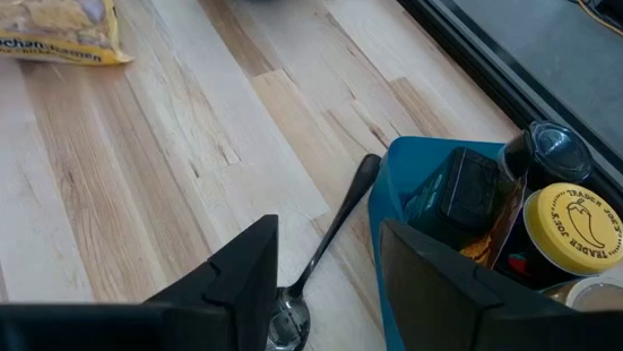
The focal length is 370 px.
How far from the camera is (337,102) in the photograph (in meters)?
0.354

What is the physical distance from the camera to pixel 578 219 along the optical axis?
0.648 ft

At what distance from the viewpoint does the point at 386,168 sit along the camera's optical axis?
252mm

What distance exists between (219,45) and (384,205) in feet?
0.755

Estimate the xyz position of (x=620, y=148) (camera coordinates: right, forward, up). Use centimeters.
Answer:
(140.2, 171.9, 12.2)

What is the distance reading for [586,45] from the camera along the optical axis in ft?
6.846

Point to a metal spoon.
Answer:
[323,246]

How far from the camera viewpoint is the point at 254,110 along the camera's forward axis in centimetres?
33.0

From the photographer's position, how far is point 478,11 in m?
2.066

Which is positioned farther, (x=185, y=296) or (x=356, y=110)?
(x=356, y=110)

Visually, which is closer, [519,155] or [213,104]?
[519,155]

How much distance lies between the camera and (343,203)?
300 mm

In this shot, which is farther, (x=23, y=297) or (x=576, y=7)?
(x=576, y=7)

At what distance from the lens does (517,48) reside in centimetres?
196.4

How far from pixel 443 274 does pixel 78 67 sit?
35.6 cm

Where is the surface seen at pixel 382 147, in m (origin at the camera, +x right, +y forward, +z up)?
(0.064, 0.338, 0.025)

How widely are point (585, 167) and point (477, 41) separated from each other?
23.9 centimetres

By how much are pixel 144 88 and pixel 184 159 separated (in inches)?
3.23
